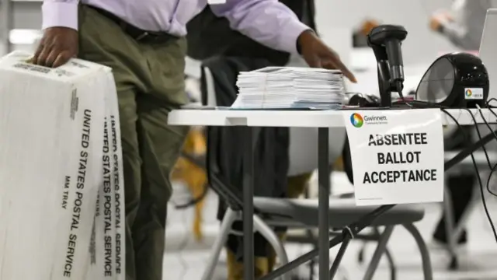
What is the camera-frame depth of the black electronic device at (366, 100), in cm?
657.5
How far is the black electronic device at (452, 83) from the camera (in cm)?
633.4
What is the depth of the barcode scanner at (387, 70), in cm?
638.2
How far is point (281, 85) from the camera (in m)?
6.366
